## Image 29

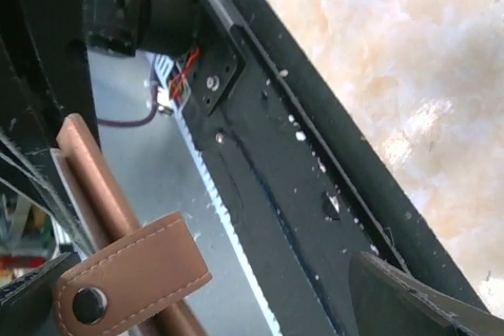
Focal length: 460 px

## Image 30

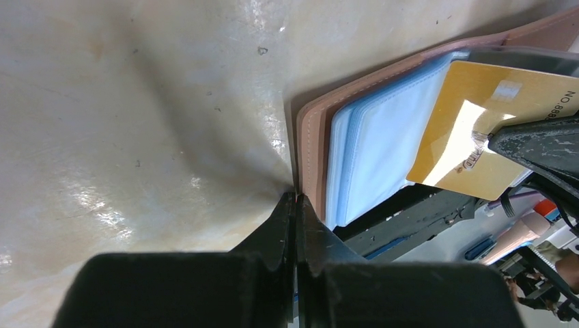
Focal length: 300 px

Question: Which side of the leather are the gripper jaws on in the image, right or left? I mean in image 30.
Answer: Left

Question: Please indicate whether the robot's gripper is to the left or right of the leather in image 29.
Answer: Right

